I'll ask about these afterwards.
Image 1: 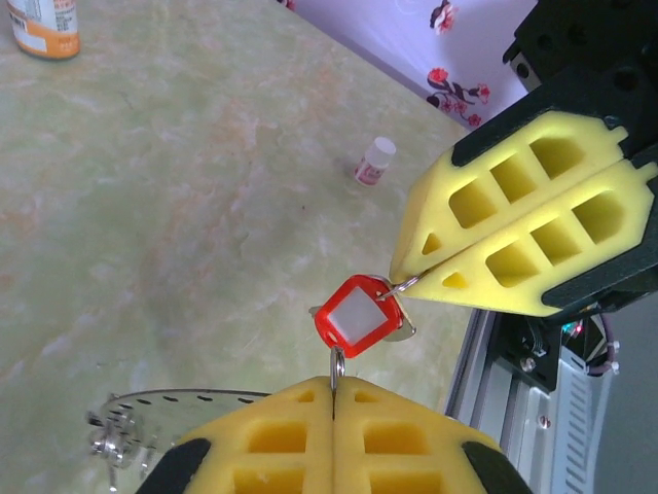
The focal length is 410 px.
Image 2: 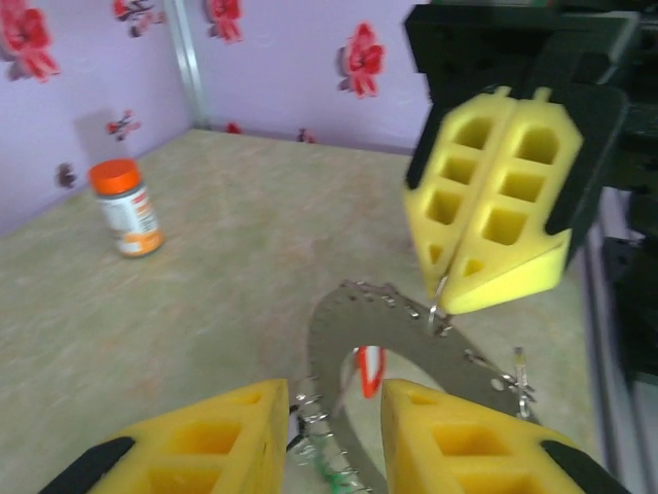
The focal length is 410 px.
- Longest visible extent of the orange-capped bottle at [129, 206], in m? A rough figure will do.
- 0.12 m
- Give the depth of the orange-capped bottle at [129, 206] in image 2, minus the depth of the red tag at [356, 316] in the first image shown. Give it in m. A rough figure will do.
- 0.32 m
